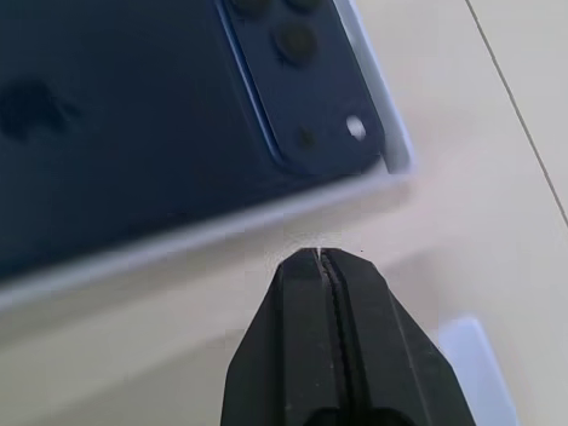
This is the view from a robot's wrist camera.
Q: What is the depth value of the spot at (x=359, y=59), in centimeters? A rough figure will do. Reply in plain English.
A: The spot at (x=359, y=59) has a depth from the camera of 20 cm.
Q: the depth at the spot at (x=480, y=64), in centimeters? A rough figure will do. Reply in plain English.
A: Measured from the camera, the spot at (x=480, y=64) is 24 cm away.
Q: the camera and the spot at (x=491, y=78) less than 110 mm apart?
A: no
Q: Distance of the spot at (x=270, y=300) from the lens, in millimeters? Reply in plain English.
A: Relative to the camera, the spot at (x=270, y=300) sits at a depth of 76 mm.
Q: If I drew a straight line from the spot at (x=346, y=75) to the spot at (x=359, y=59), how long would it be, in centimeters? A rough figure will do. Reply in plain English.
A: Going straight from the spot at (x=346, y=75) to the spot at (x=359, y=59) covers 3 cm.
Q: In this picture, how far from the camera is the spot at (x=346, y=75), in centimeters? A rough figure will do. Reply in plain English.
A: From the viewpoint of this photo, the spot at (x=346, y=75) is 17 cm away.
